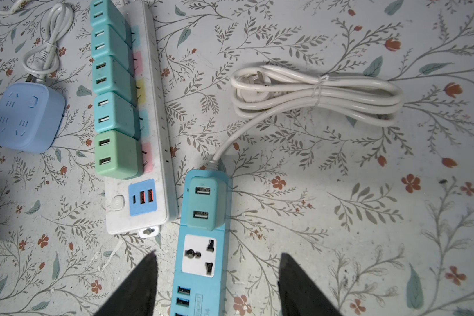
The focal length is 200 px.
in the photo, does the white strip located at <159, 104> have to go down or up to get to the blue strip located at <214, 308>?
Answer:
down
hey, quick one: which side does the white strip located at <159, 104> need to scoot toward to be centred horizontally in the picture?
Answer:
right
